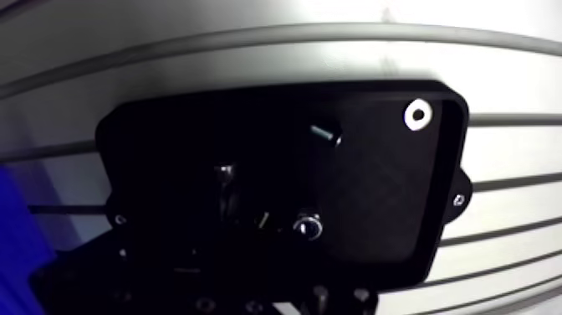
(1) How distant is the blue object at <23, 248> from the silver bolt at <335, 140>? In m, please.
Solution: Around 0.250 m
